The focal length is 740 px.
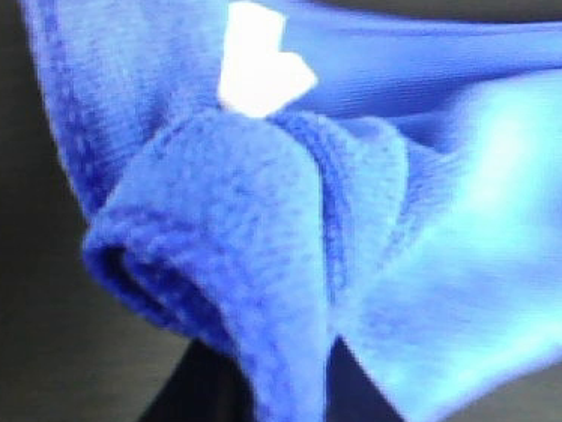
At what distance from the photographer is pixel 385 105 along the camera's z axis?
10.29 inches

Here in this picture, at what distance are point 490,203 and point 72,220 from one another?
0.148 metres

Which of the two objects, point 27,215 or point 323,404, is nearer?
point 323,404

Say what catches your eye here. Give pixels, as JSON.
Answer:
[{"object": "white tag", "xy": [263, 63]}]

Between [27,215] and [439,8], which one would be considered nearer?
[27,215]

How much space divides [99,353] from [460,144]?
14.4 cm

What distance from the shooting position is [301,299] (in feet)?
0.329

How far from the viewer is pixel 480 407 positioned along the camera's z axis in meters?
0.300

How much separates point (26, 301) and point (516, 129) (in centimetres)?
18.1

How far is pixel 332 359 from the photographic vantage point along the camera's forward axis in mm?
100

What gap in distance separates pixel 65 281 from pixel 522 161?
168mm

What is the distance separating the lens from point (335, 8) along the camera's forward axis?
0.854ft

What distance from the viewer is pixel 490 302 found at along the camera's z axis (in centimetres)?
27.3

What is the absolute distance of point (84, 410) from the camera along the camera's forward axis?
0.808 feet

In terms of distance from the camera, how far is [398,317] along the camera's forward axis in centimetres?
25.9

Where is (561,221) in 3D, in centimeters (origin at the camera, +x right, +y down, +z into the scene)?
(10.5, 0.4, 28.4)

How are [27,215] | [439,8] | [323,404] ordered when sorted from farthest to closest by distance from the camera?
1. [439,8]
2. [27,215]
3. [323,404]

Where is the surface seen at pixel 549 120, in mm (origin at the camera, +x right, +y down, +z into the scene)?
(100, -34, 280)
